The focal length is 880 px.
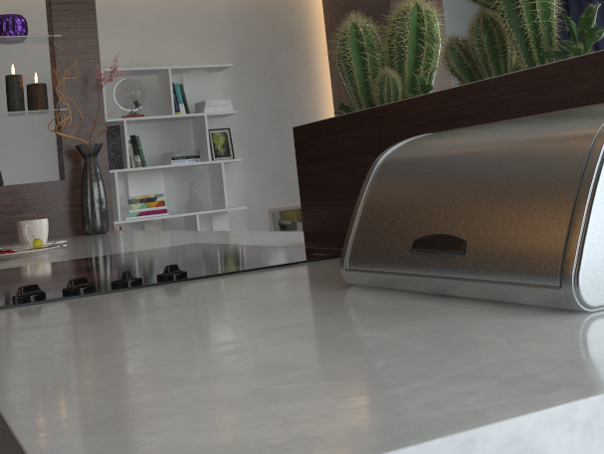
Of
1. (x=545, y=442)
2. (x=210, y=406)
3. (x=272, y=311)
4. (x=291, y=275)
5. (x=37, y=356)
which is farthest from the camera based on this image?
(x=291, y=275)

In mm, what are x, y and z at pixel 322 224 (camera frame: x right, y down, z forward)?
(34, -5, 1432)

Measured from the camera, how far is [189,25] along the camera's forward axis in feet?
22.1

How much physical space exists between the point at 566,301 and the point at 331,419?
0.26m

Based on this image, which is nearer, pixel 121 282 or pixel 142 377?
pixel 142 377

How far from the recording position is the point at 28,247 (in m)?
2.48

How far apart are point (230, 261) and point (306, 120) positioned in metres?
5.89

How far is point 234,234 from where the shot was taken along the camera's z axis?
2.21m

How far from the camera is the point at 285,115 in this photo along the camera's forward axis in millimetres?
7067

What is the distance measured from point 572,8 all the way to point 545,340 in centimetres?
673

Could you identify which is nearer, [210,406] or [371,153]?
[210,406]

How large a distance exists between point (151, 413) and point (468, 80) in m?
0.78

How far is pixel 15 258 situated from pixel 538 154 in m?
1.78

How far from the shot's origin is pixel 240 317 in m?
0.77

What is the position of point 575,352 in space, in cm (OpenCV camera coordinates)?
(15, 7, 49)

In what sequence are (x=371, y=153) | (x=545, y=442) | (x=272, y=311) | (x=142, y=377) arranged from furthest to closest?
(x=371, y=153) > (x=272, y=311) > (x=142, y=377) > (x=545, y=442)

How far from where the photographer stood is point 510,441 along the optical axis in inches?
15.0

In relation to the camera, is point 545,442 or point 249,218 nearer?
point 545,442

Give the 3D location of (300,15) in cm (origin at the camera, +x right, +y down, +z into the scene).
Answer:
(-2, -174, 712)

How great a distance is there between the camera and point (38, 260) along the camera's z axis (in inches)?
79.1

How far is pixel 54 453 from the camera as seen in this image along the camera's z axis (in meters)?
0.41

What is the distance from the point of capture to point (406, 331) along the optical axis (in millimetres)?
612

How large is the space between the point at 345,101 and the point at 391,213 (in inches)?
243
